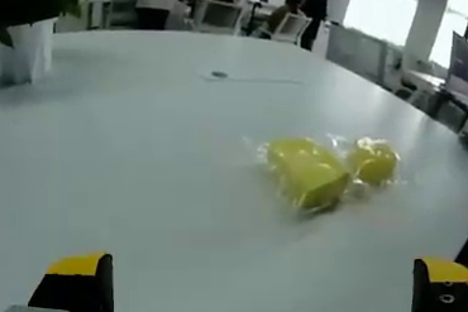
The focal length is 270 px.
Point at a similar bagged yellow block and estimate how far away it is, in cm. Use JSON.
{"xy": [314, 177], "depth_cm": 28.3}
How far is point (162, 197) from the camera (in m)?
0.258
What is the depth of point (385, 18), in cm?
460.2
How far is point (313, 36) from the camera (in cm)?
354.5
